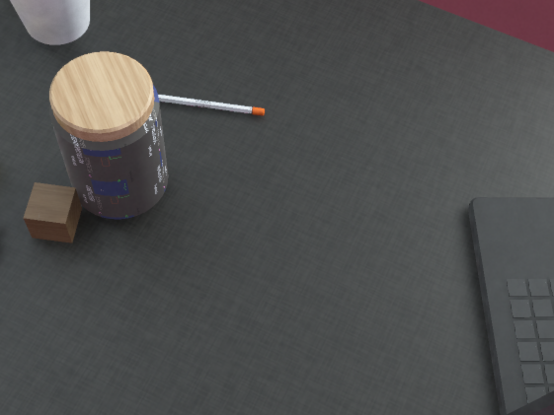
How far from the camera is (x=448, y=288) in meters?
0.719

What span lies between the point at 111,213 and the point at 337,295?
8.09 inches

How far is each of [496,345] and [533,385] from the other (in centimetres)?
4.3

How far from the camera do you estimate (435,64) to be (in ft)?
2.762

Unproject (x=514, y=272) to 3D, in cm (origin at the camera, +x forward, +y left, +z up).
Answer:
(71.6, -20.5, -5.6)

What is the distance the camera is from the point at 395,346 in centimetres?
69.0

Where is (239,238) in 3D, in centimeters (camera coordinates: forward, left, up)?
(73.3, 3.3, -2.7)

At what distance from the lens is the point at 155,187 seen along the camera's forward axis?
0.719 meters

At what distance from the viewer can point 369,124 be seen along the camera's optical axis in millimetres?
801

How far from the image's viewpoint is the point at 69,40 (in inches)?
32.67

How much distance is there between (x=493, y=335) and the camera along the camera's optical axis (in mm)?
687

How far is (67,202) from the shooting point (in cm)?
70.3

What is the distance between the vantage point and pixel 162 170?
2.351 feet

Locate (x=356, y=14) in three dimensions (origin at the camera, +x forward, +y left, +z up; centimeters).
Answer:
(87.0, -8.2, 20.1)

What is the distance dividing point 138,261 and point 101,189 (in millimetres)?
72
